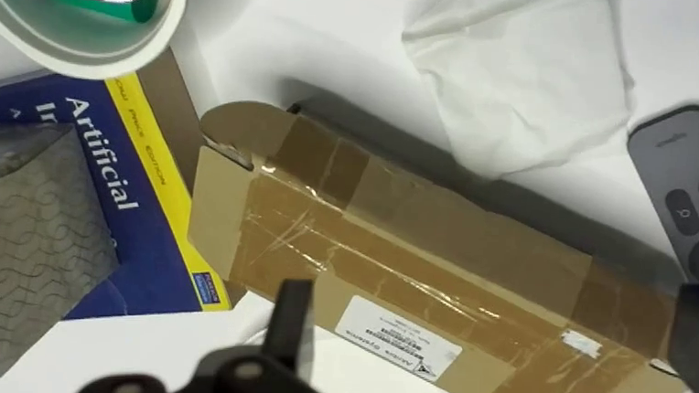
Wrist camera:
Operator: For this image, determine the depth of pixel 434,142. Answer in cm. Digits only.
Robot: 42.1
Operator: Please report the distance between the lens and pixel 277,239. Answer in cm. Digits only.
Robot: 40.8
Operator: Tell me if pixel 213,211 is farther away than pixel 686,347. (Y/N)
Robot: Y
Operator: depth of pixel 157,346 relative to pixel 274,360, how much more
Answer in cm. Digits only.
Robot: 45.9
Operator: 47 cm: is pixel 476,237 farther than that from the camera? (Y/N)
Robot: N
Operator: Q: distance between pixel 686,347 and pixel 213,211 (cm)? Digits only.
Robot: 31.7
